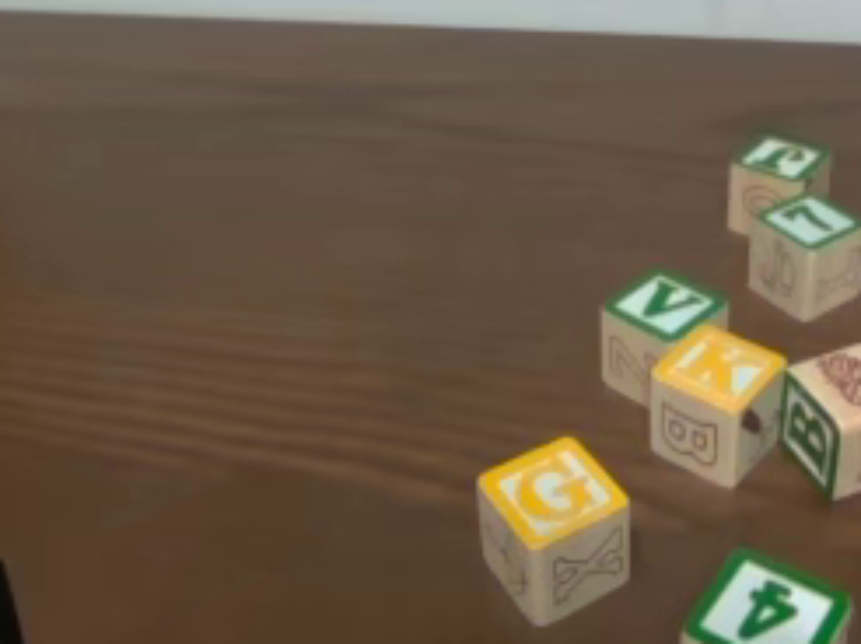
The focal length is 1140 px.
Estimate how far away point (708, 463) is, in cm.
33.2
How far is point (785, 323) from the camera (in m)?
0.398
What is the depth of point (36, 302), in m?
0.426
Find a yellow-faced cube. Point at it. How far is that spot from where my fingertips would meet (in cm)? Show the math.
Where the fingertips would meet: pixel (546, 617), depth ~ 9.5 cm
Yellow-faced cube: pixel (554, 505), depth ~ 28.8 cm
Ahead = object depth - fingertip depth = 28.8 - 9.5 = 19.3 cm
Right of the fingertips ~ 0.0 cm
Down from the fingertips ~ 4.0 cm
Total distance = sqrt(ahead**2 + right**2 + down**2) = sqrt(19.3**2 + 0.0**2 + 4.0**2) = 19.7 cm
